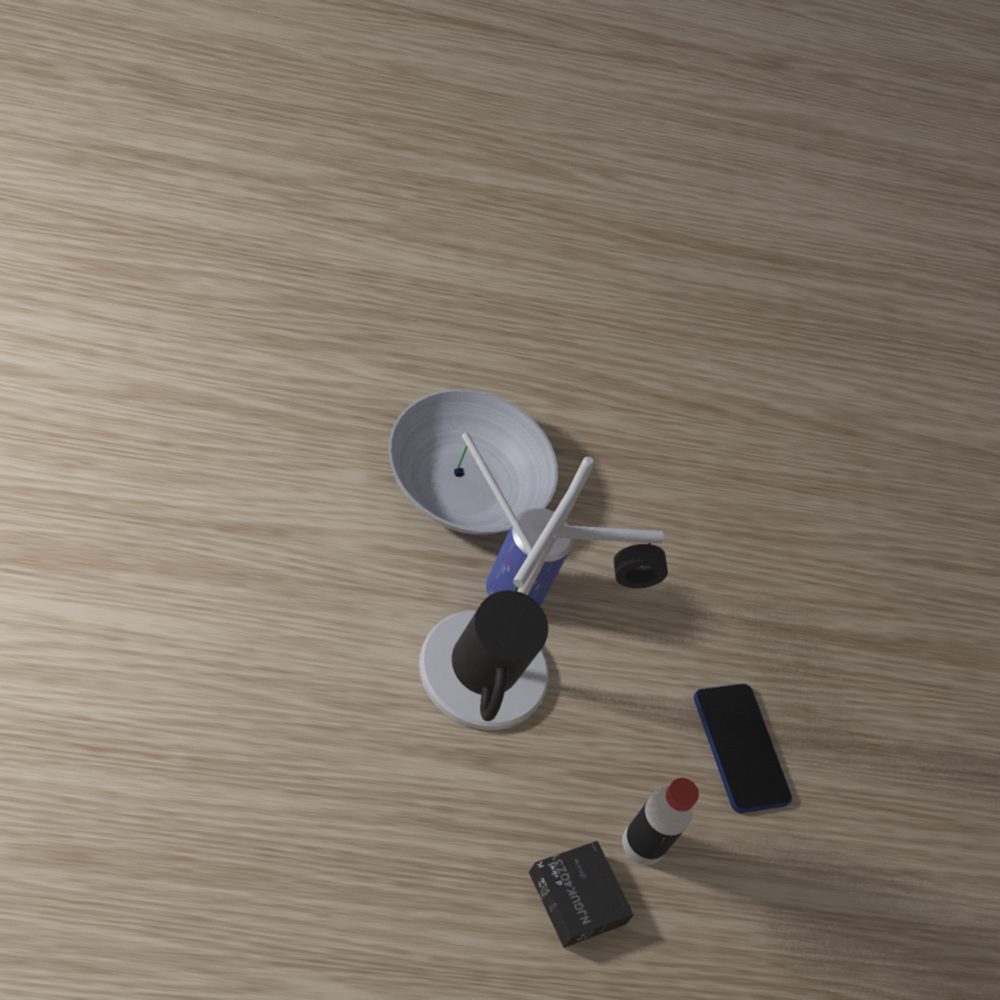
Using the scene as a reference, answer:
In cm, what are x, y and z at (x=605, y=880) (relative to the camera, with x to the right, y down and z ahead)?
(10.4, 37.5, 175.4)

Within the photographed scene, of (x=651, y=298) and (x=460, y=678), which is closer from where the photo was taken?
(x=460, y=678)

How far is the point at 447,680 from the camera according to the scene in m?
1.852

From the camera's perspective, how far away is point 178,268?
82.24 inches

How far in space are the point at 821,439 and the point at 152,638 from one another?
871 millimetres

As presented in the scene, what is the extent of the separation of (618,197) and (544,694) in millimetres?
773

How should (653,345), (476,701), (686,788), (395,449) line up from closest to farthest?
(686,788) → (476,701) → (395,449) → (653,345)

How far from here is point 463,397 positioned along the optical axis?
6.660 feet

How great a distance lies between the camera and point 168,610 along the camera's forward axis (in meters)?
1.831

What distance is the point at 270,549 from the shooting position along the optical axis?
1.904 meters

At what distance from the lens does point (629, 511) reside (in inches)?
80.93

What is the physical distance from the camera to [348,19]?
2407 millimetres

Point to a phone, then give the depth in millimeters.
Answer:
(742, 748), 1903 millimeters

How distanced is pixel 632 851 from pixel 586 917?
9.9cm

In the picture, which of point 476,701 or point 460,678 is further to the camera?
point 476,701

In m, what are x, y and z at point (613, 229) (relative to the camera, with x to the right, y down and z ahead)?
(0.147, -0.351, 2.309)

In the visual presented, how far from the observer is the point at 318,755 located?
5.847 feet

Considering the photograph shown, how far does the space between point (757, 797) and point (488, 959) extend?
13.86 inches
